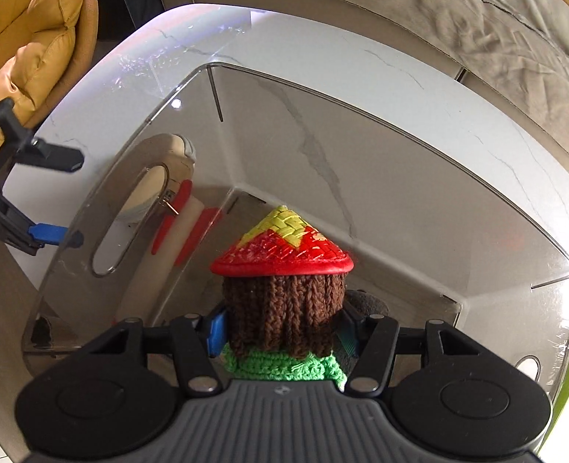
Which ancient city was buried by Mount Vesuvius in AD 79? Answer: Pompeii was buried by the eruption of Mount Vesuvius in AD 79.
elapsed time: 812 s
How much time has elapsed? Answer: The elapsed time is 812 seconds.
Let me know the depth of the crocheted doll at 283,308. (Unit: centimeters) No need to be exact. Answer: 10
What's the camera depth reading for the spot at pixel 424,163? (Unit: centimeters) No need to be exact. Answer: 13
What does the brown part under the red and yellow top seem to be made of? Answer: Knitted or crocheted yarn
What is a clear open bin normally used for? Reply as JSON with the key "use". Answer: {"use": "storing or holding items"}
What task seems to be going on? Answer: A gripper seems to be picking up or placing a yarn figure in a clear bin.
